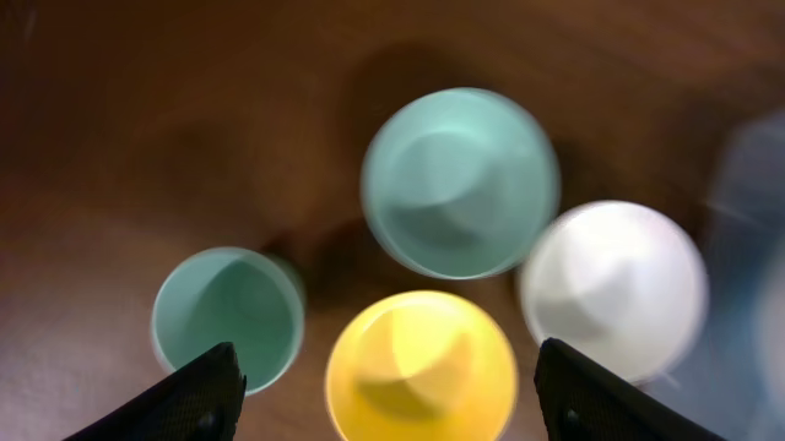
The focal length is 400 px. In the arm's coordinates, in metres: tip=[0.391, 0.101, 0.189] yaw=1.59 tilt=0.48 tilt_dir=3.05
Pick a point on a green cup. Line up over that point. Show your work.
Green cup: pixel (461, 169)
Spot straight below the gripper: (376, 273)
Error right in the image ≈ 0.062 m
Error up in the image ≈ 0.077 m
Image right, in the arm's axes = (cos(yaw), sin(yaw)) = (cos(1.59), sin(1.59)) = (-0.019, 1.000)
Image up, in the arm's axes = (-sin(yaw), cos(yaw)) = (-1.000, -0.019)
Move = error right * image right + error up * image up = 0.062 * (-0.019, 1.000) + 0.077 * (-1.000, -0.019) = (-0.078, 0.061) m
Target = tip + move = (0.391, 0.101) + (-0.078, 0.061) = (0.313, 0.162) m
Distance to move = sqrt((-0.078)^2 + 0.061^2) = 0.099 m
Lined up before the move (within 0.02 m)? 0.099 >= 0.02, so no
